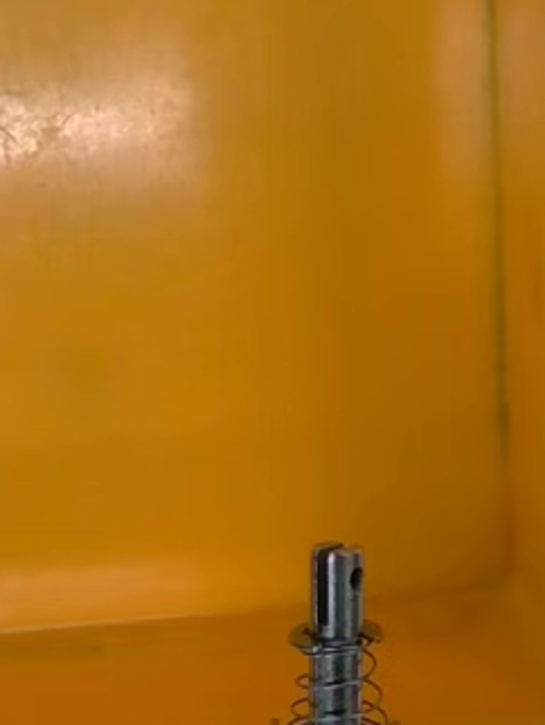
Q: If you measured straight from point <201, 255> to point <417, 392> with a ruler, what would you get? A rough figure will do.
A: Approx. 7 centimeters.
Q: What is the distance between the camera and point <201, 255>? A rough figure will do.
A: Approx. 24 centimeters.
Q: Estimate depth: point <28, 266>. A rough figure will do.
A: Approx. 24 centimeters.
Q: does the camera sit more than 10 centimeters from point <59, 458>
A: Yes.
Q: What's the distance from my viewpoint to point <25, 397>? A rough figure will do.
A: Approx. 25 centimeters.
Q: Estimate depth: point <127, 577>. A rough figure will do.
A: Approx. 26 centimeters.
